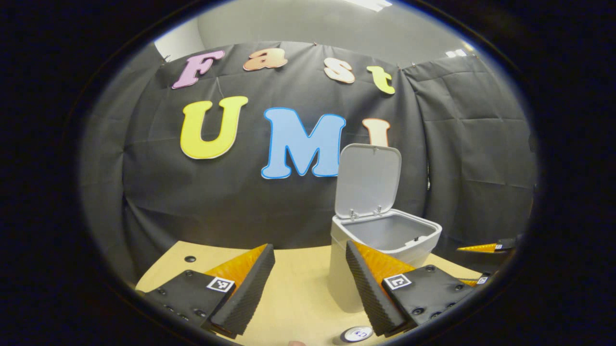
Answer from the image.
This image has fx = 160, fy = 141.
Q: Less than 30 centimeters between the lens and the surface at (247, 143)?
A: No.
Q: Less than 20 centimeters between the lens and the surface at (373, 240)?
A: No.
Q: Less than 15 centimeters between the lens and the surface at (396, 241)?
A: No.
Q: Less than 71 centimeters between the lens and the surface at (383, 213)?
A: Yes.
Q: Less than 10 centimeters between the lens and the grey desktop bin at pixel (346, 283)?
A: No.
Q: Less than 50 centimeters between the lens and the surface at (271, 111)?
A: No.
